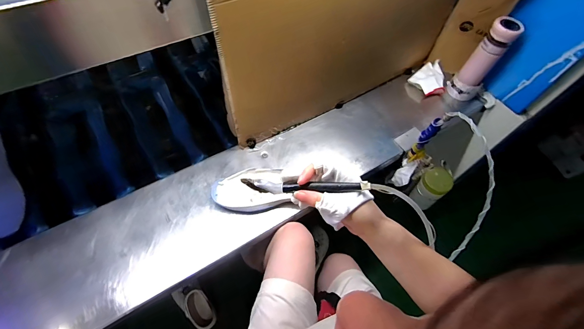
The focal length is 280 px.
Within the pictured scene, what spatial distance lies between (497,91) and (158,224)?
3.399 feet

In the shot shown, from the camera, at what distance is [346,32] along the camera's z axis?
0.680 metres

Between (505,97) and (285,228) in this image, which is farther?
(505,97)

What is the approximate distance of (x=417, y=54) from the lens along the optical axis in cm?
92.7

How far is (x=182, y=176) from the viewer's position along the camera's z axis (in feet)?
2.225

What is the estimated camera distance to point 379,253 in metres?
0.385

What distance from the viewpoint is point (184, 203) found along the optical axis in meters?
0.645

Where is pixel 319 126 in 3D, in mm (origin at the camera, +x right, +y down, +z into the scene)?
(76, -105, 795)

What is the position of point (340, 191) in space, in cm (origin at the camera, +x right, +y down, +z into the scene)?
(6.1, 3.4, 35.9)

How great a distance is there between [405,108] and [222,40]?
2.098 feet

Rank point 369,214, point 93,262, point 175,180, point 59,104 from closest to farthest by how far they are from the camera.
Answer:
point 369,214 < point 93,262 < point 175,180 < point 59,104

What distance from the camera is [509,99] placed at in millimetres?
880

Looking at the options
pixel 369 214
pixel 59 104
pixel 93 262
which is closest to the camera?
pixel 369 214

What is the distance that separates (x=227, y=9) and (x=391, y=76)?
0.639m

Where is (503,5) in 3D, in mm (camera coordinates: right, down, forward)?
(546, -411, 733)

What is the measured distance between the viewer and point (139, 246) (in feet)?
1.925

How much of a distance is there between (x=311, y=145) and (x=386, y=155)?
204 millimetres

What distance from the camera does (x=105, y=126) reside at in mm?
795

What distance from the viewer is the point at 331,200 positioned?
13.90 inches

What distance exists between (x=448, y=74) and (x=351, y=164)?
0.514 meters

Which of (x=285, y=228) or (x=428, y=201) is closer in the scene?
(x=285, y=228)

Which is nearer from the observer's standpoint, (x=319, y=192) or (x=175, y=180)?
(x=319, y=192)

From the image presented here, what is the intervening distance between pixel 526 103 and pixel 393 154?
48.2 centimetres
